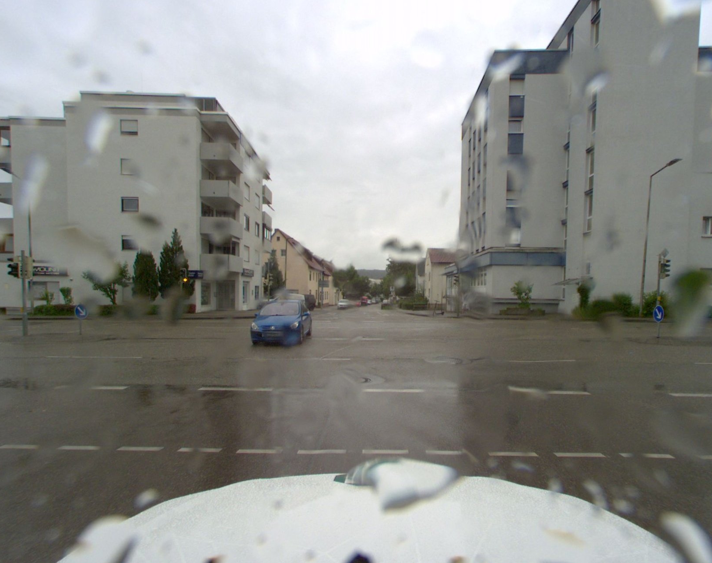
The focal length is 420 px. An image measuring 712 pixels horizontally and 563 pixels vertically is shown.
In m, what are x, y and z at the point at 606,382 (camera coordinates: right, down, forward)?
(5.13, 2.04, 8.49)

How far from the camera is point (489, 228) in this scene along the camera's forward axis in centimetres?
3330

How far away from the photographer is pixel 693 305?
80.1 ft

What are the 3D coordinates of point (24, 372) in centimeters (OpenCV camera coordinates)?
(-787, 215, 1007)

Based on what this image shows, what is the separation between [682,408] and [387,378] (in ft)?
16.9

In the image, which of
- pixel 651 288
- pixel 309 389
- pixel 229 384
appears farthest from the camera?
pixel 651 288

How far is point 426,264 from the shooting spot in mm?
76855

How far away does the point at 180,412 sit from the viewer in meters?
6.33

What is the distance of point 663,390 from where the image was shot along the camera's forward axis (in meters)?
7.77

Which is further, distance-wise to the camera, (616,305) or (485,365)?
(616,305)

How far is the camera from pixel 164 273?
1151 inches

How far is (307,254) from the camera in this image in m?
65.6

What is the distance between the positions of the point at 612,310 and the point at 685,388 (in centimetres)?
1941

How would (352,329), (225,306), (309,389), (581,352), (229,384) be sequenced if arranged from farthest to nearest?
(225,306), (352,329), (581,352), (229,384), (309,389)

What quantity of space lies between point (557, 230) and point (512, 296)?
19.5 ft

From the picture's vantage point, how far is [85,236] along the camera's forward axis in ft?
103

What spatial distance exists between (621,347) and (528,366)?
17.3 ft

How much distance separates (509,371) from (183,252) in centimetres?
2674

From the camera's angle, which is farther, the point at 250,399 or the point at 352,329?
the point at 352,329

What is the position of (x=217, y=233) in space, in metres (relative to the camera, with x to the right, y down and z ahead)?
(-10.41, -3.44, 32.38)

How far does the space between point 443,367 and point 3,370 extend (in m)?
10.7

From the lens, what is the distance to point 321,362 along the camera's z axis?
10987 millimetres

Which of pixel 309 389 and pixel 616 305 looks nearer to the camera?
pixel 309 389
